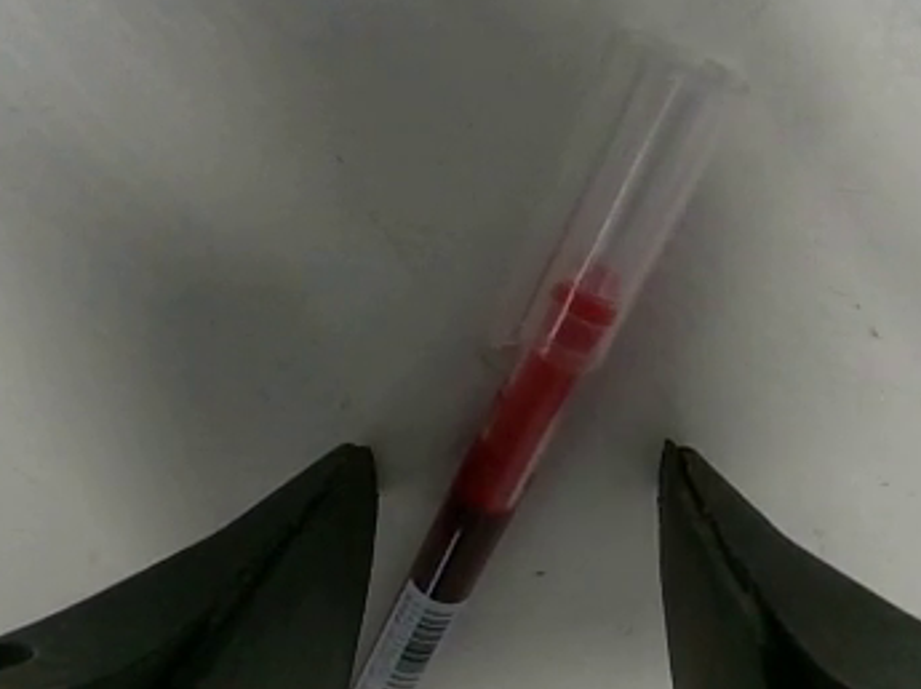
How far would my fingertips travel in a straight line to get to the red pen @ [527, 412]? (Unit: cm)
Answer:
The red pen @ [527, 412] is 1.6 cm away.
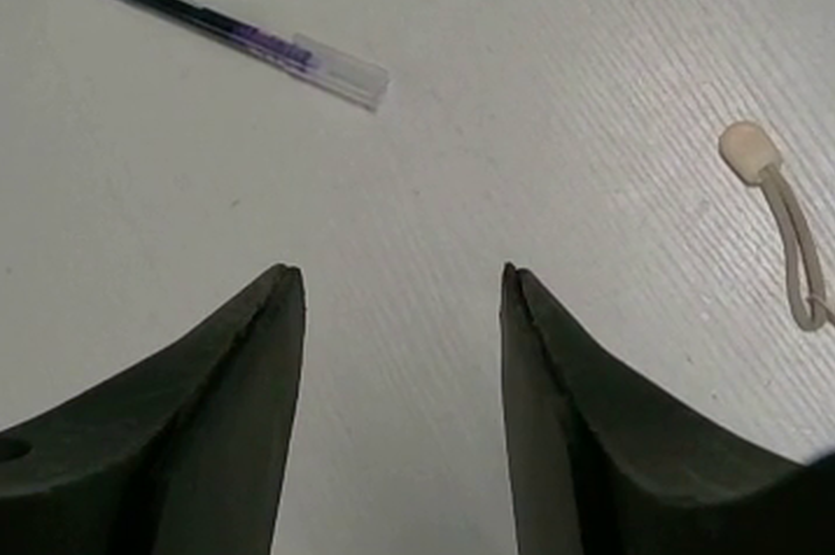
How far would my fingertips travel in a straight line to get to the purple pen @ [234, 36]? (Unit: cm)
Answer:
The purple pen @ [234, 36] is 23.6 cm away.
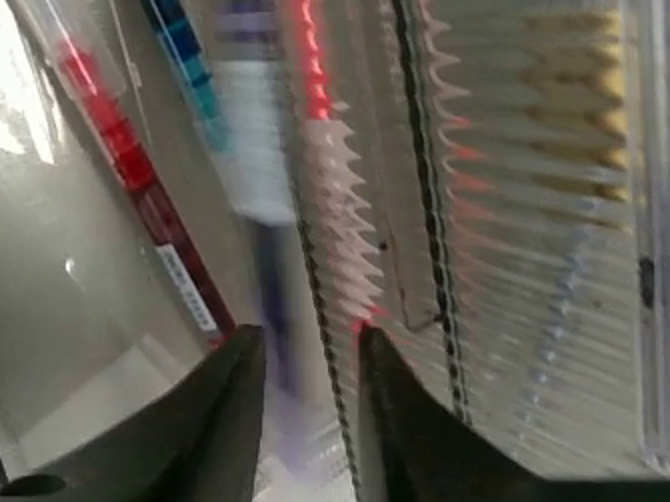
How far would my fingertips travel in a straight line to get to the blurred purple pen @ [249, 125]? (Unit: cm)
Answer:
The blurred purple pen @ [249, 125] is 7.2 cm away.
